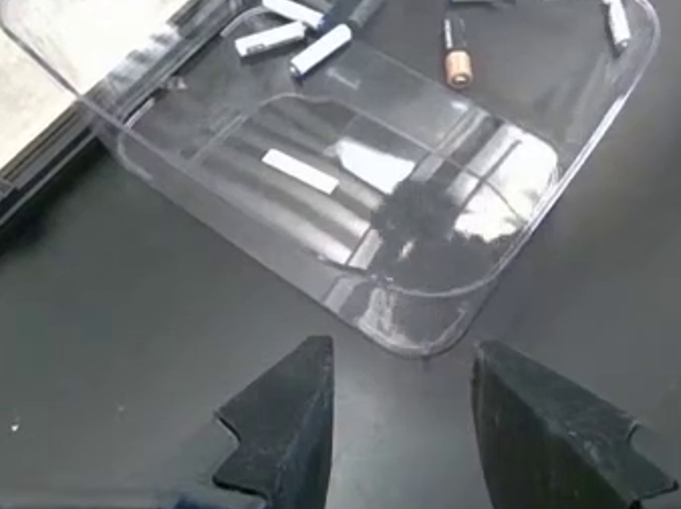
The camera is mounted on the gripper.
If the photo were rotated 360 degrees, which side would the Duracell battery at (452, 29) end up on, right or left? right
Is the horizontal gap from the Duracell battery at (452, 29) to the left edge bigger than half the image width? yes
